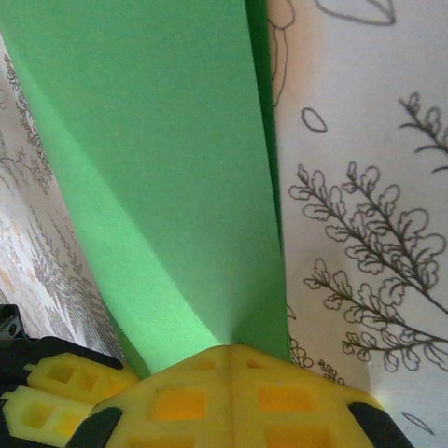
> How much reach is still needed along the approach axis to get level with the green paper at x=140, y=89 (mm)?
15 mm
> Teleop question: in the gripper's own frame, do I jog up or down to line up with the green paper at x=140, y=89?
up
